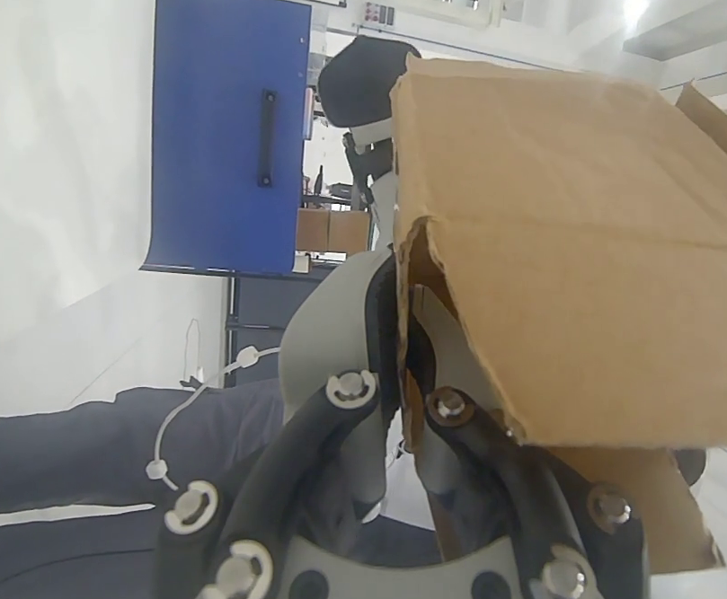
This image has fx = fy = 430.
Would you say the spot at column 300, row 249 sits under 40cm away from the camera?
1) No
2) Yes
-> 1
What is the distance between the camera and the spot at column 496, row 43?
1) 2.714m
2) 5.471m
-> 2
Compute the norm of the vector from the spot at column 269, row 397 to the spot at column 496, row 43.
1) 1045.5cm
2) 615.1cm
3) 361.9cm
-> 2
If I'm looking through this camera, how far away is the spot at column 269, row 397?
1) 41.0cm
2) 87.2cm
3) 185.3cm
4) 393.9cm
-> 2
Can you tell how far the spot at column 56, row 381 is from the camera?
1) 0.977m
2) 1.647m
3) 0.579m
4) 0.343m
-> 2
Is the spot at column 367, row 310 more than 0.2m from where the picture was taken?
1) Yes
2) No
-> 2
